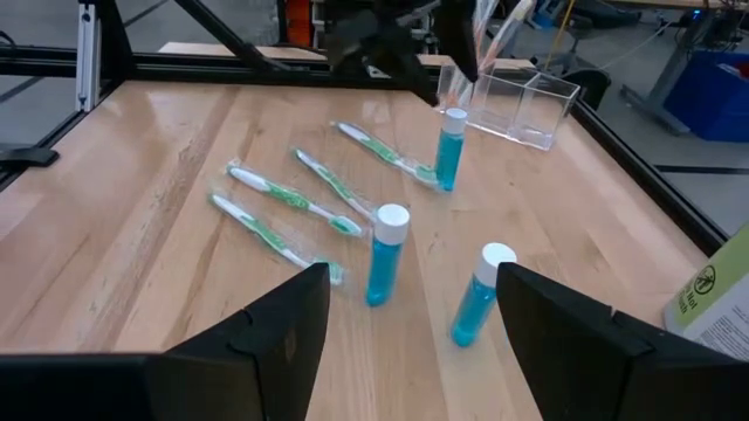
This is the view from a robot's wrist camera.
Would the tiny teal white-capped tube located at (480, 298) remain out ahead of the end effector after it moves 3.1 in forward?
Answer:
Yes.
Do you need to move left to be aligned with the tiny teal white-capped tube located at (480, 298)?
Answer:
No.
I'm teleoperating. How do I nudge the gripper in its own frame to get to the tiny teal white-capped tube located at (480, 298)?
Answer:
Right by 2.3 in; down by 3.4 in; forward by 4.7 in.
